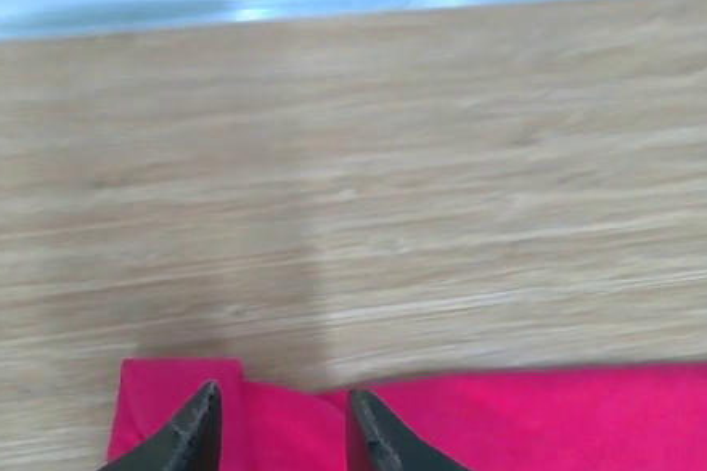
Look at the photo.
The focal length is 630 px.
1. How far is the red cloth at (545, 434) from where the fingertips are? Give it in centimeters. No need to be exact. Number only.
12
